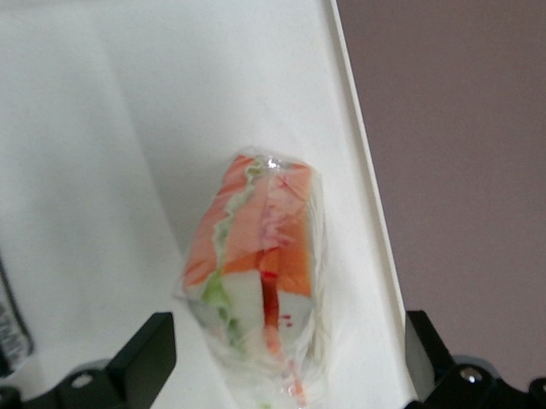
(1) How far left or right should I steer the arm to line up with the sandwich @ column 258, row 287? Measure in cm.
Solution: 0.9 cm left
(2) State the up/down offset of the sandwich @ column 258, row 287 from the gripper's pointing line in the gripper's own frame. Measure in cm.
Solution: 2.2 cm up
